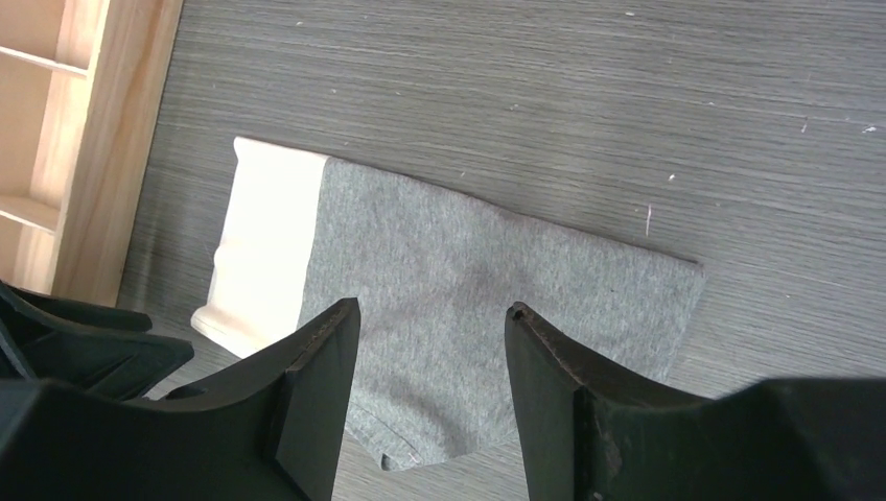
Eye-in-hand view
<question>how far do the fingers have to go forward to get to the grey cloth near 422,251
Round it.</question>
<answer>10 centimeters or so.</answer>
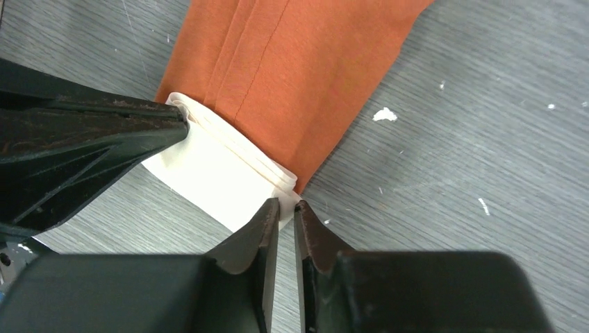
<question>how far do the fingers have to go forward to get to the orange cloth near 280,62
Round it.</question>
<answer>5 centimeters or so.</answer>
